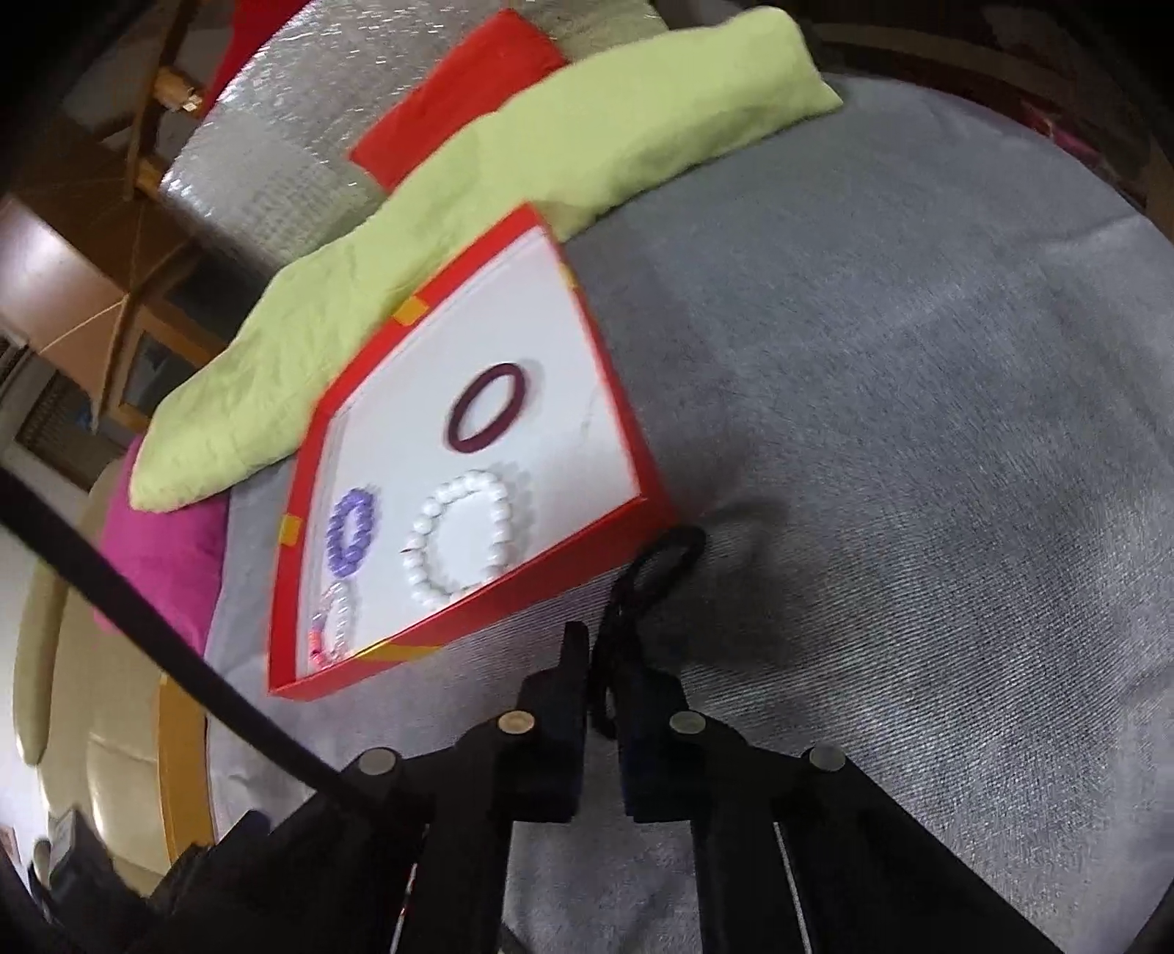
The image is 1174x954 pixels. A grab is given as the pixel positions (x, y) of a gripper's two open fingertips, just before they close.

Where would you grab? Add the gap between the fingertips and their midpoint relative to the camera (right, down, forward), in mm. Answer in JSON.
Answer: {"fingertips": [[444, 469], [533, 352]], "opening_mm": 74, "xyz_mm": [-54, -54, 217]}

